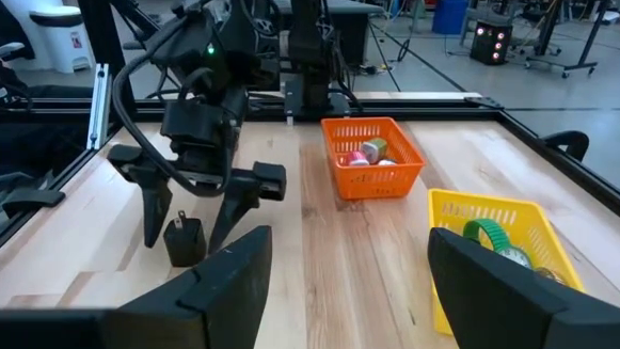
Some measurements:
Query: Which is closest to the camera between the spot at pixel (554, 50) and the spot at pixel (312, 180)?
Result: spot at pixel (312, 180)
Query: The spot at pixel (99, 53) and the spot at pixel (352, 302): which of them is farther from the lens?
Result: spot at pixel (99, 53)
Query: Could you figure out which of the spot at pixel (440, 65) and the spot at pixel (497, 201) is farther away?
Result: spot at pixel (440, 65)
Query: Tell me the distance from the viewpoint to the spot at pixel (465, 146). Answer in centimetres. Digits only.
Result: 59.2
